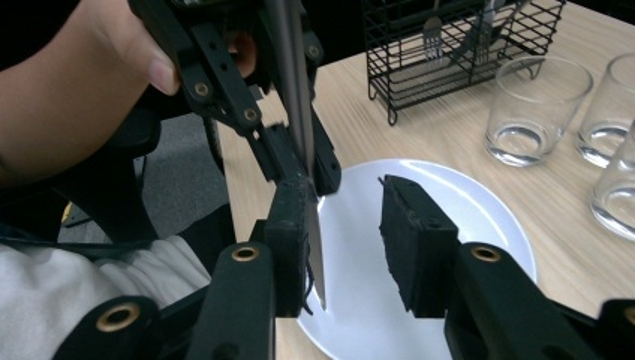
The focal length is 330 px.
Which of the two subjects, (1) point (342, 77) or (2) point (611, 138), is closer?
(2) point (611, 138)

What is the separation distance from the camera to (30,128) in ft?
0.938

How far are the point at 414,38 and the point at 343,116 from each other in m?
0.221

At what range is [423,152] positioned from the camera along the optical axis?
36.9 centimetres

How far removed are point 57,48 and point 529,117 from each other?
0.387m

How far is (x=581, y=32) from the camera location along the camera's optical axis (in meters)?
0.467

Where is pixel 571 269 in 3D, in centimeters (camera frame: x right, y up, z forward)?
(20.4, -7.1, 25.8)

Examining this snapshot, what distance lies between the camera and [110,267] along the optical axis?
0.335m

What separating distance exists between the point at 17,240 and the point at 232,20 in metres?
0.284

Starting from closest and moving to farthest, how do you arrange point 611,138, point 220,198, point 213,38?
point 213,38 < point 611,138 < point 220,198

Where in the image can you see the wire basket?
(457, 45)

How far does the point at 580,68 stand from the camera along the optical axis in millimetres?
287

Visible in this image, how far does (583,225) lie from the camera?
0.918ft

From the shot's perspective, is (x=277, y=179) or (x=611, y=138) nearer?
(x=277, y=179)

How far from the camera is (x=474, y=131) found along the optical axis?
1.235 ft

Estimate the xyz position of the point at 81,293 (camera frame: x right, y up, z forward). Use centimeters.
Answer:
(-18.8, -9.0, 25.9)

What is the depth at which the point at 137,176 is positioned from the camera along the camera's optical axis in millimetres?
1412

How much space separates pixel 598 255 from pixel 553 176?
8.6 cm
